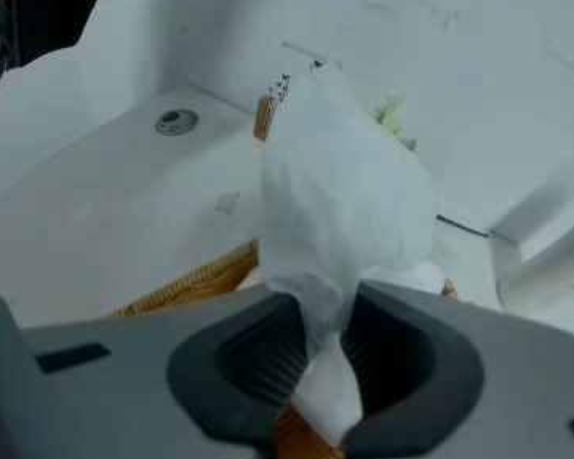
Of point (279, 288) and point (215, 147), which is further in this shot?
point (215, 147)

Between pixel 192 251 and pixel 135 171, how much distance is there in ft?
0.44

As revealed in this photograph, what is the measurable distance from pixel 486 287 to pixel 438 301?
0.25m

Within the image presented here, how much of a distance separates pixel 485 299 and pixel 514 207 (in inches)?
5.11

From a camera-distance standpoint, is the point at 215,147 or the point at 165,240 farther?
the point at 215,147

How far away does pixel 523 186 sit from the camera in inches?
8.30

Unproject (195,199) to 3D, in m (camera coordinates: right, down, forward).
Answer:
(-0.102, -0.031, 0.267)

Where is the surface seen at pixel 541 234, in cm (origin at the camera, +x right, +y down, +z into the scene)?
(35.6, 3.4, 24.0)

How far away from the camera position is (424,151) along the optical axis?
249 millimetres

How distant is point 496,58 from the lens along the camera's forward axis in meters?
0.14

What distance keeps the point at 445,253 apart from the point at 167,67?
1.827 ft

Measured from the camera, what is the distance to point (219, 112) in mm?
351

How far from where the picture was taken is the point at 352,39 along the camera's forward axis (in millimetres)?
200

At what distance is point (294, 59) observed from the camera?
9.89 inches

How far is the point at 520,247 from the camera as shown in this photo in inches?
10.69

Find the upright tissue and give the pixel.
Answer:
[336, 178]

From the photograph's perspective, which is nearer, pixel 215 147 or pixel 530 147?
pixel 530 147

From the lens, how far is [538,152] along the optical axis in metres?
0.17
